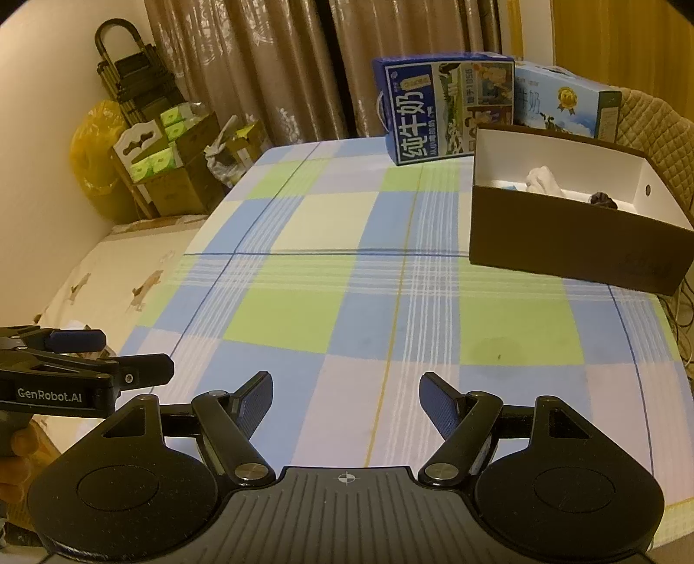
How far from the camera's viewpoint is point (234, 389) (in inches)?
13.52

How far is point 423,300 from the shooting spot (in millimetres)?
385

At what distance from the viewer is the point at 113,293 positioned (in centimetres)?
100.8

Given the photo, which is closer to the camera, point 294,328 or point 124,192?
point 294,328

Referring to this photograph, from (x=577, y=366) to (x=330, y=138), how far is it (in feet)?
5.360

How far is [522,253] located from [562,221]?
0.236ft

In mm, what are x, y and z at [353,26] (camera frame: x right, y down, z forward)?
(38, -1270, 1106)

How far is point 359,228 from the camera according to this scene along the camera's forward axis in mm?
502

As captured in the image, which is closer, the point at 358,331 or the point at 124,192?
the point at 358,331

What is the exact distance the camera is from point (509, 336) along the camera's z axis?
0.325 meters

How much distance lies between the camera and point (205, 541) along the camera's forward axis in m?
0.037

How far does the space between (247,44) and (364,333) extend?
1.729 metres

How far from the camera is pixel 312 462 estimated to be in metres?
0.275

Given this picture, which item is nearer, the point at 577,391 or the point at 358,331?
the point at 577,391

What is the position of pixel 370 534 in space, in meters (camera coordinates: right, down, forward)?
(0.004, 0.037, 0.042)

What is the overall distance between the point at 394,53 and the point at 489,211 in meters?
1.348

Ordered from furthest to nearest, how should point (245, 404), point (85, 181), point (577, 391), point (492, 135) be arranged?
point (85, 181) > point (492, 135) > point (577, 391) > point (245, 404)

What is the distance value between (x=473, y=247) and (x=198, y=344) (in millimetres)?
382

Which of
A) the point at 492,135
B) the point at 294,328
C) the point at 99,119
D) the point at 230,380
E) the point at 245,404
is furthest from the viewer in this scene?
the point at 99,119

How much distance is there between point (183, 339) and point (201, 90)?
1792mm

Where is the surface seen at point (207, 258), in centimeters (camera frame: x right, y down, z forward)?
(-24.2, -7.4, 53.0)

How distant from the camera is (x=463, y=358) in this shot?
320 millimetres

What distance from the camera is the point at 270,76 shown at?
4.502 ft
